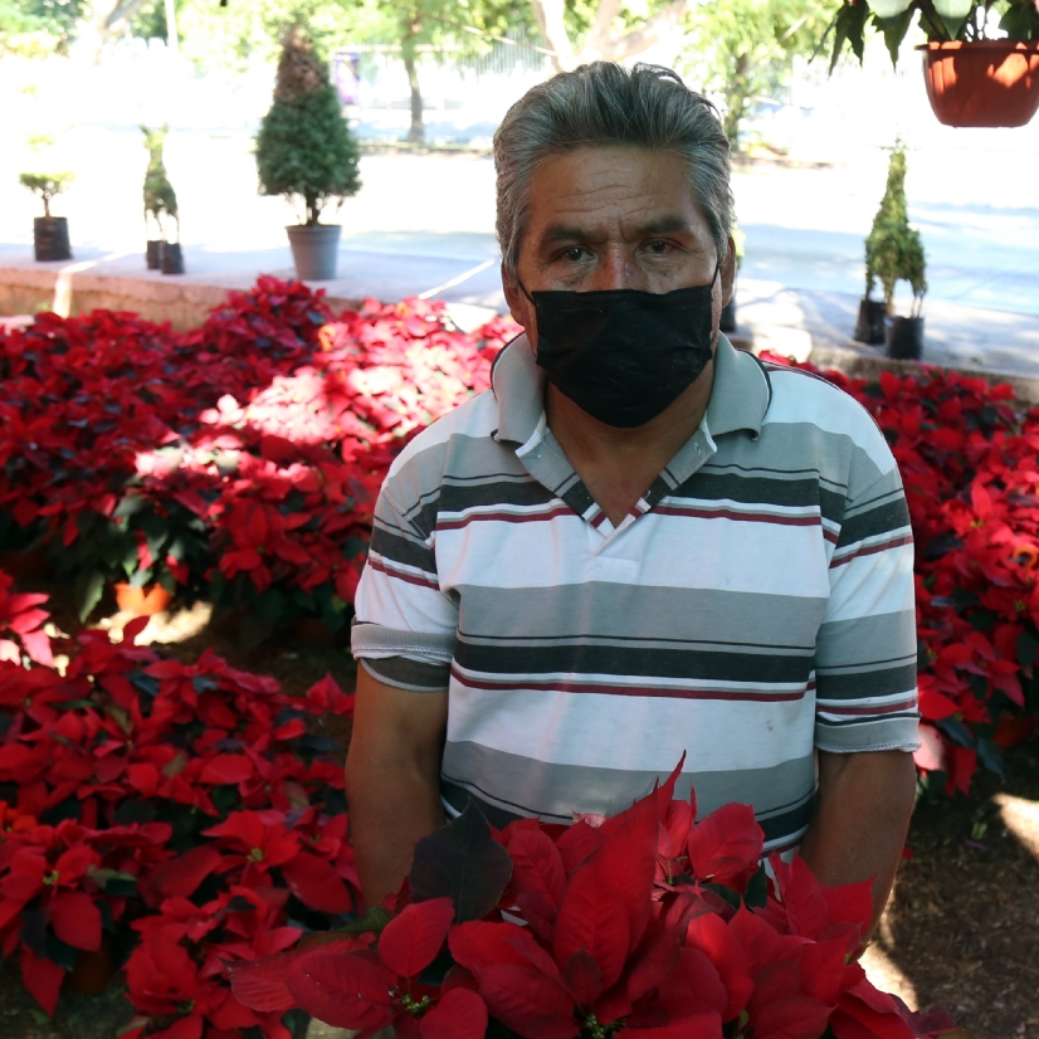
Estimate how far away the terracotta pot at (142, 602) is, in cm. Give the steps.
Edge pixels: (114, 595), (172, 597)
Physical size ≈ 21.0 cm
Apparent size = √((172 − 114)² + (597 − 595)²) = 58 px
Focal length ≈ 1320 px
Distance = focal length × physical size ÷ apparent size = 1320 × 21.0 ÷ 58 = 477.9 cm
